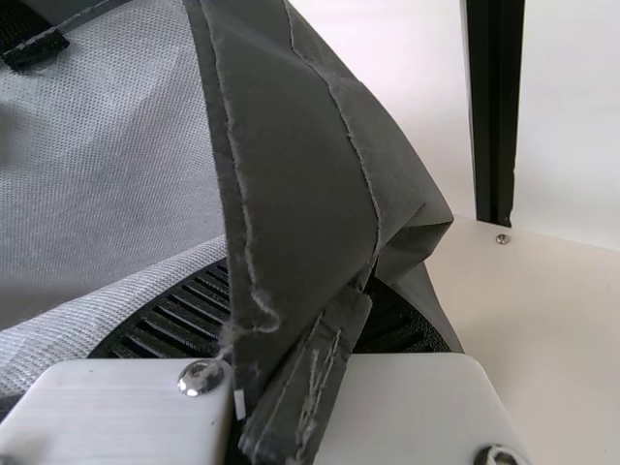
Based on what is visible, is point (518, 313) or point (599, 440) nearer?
point (599, 440)

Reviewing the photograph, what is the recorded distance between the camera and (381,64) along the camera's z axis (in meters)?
0.36

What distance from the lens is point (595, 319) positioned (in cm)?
34.9

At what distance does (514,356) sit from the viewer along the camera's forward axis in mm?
354

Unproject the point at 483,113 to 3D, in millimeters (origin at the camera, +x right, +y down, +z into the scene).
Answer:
(156, -106, 340)

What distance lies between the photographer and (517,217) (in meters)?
0.42

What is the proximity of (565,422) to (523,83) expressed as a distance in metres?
0.28

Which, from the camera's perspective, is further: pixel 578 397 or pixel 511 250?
pixel 511 250

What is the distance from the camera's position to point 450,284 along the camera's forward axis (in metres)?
0.42

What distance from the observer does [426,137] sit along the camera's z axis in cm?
40.1

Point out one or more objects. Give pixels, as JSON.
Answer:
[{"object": "bag", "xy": [292, 165]}]

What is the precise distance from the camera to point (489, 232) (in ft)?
1.45

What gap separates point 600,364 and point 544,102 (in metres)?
0.23

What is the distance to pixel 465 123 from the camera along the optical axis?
0.36m

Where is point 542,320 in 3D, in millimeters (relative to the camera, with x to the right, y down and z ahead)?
(224, 85, 364)

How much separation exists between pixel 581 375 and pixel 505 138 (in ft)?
0.72

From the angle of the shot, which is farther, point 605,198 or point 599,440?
point 605,198

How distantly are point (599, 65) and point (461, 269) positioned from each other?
0.757ft
